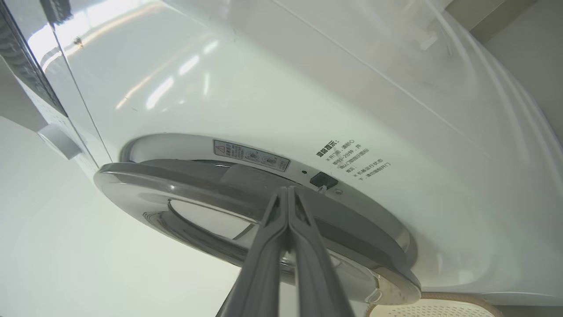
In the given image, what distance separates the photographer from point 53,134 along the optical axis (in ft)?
0.85
